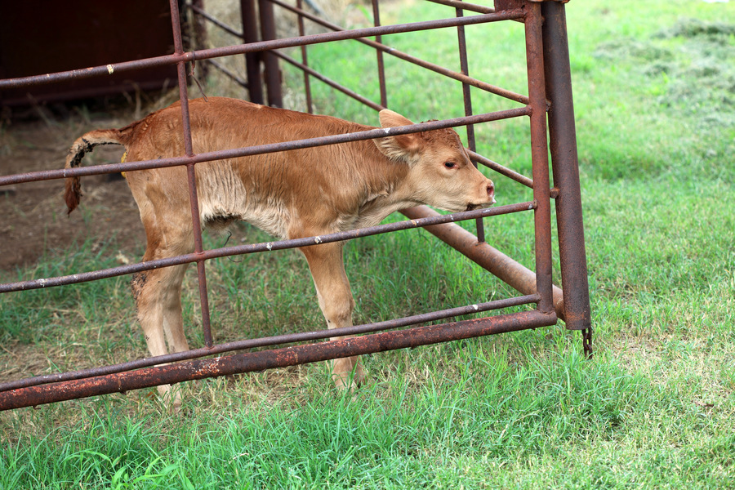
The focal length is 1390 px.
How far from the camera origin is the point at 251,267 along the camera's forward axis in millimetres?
10297

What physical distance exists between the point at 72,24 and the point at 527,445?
12.9 metres

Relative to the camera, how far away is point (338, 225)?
7203 mm

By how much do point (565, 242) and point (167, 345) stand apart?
9.87 ft

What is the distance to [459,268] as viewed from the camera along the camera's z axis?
29.3 feet

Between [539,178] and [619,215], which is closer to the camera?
[539,178]

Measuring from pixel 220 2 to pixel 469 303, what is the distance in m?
13.3

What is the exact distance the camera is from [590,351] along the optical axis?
6.77 metres

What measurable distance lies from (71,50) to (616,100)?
697cm

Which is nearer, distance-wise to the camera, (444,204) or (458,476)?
(458,476)

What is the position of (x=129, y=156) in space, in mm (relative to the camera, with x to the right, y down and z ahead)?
(-1263, -470, 7363)

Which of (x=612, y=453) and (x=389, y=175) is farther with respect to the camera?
(x=389, y=175)

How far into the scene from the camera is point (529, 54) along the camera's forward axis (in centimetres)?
609

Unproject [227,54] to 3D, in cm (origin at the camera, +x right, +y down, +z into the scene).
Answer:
(-58, -79, 573)

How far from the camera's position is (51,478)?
5.75 metres

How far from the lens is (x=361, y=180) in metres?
7.15

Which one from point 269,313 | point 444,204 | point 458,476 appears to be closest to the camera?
point 458,476

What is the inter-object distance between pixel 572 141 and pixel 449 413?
1359 mm

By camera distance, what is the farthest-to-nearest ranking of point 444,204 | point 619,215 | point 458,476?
point 619,215, point 444,204, point 458,476

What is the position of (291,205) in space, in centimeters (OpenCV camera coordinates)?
(-39, -21, 725)

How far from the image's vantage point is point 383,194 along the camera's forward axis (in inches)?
287

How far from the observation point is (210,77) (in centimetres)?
1762

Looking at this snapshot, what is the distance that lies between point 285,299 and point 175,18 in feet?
11.7
